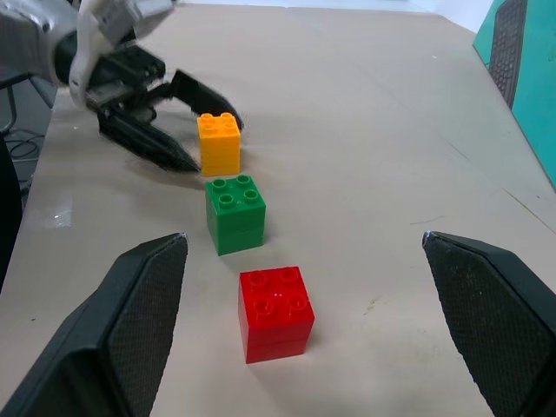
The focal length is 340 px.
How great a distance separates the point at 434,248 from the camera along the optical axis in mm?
95

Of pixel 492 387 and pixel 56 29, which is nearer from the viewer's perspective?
pixel 492 387

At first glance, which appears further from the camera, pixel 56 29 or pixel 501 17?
pixel 501 17

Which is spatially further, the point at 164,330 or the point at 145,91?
the point at 145,91

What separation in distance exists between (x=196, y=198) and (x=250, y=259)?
0.222ft

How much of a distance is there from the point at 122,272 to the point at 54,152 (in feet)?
0.85

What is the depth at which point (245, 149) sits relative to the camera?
12.07 inches

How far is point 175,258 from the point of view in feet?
0.29

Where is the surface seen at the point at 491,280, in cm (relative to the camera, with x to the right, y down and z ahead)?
(4.5, 1.5, 7.1)

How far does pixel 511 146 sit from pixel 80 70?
1.354 feet

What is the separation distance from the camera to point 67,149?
0.921ft

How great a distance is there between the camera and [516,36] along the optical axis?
45.3 centimetres

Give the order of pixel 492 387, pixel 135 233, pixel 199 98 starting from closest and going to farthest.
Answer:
1. pixel 492 387
2. pixel 135 233
3. pixel 199 98

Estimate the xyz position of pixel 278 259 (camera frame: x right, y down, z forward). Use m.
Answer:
(0.003, 0.033, 0.223)

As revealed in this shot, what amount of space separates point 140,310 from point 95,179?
0.730 feet

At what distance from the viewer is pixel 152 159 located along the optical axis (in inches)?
10.25

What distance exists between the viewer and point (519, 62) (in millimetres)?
431

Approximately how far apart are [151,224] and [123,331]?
180 millimetres

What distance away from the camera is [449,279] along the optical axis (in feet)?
0.29

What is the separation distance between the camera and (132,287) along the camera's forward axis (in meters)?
0.07

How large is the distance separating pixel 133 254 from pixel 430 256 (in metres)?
0.08

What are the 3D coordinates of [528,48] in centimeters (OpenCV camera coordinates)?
(31.2, -19.7, 41.8)

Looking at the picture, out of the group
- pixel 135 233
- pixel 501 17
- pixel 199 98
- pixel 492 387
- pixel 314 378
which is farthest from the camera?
pixel 501 17
